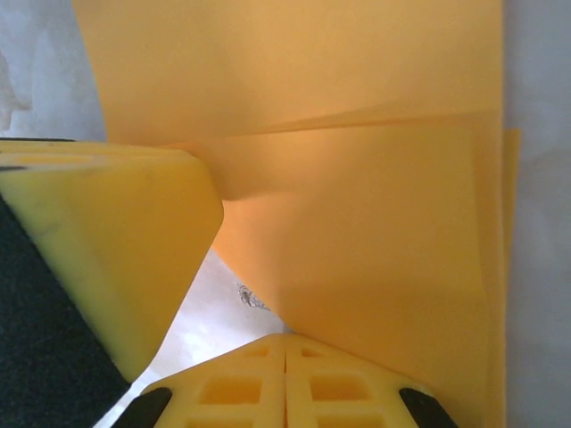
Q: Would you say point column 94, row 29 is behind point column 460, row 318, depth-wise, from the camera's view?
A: yes
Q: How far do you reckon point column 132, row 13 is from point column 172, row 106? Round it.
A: 2 centimeters
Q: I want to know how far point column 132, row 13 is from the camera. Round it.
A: 8 centimeters
